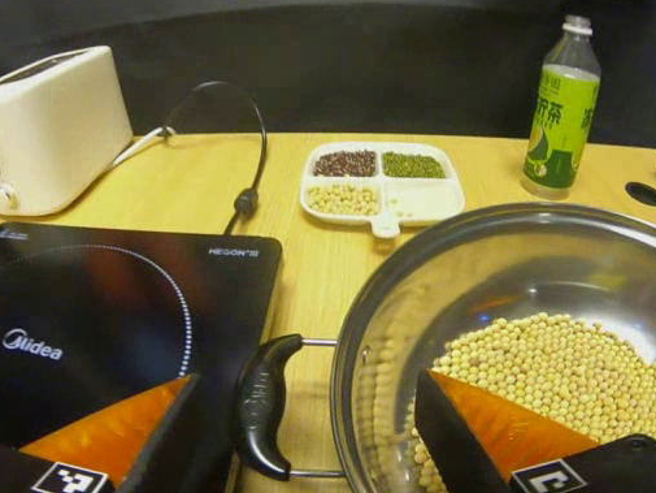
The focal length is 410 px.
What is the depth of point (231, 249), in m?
0.257
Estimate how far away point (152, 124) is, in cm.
61.9
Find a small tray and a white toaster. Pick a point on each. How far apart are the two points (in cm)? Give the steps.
Small tray: at (416, 199), depth ≈ 35.3 cm
White toaster: at (40, 119), depth ≈ 33.1 cm
Gap across the image ≈ 36.6 cm
Depth gap = 35.3 - 33.1 = 2.2 cm
Distance = √(gap across the image² + depth gap²) = √(36.6² + 2.2²) = 36.7 cm
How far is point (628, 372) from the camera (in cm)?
17.5
